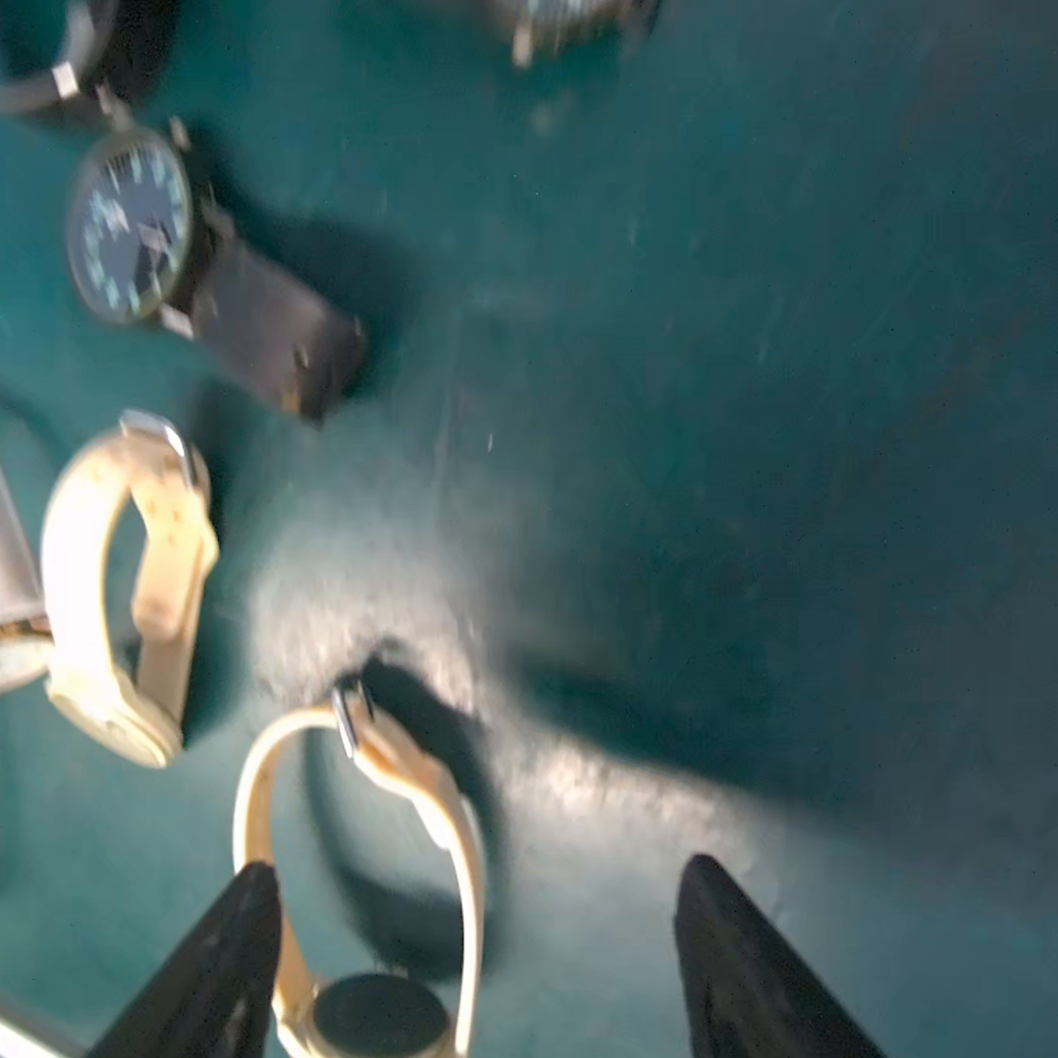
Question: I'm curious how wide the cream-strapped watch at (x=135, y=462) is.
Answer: 3.6 centimeters

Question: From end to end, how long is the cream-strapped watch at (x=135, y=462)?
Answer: 7.0 centimeters

